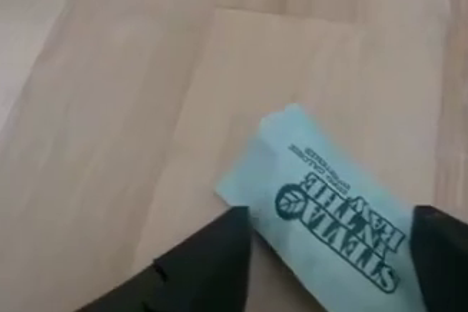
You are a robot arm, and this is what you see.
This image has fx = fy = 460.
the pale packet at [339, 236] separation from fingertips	1.6 cm
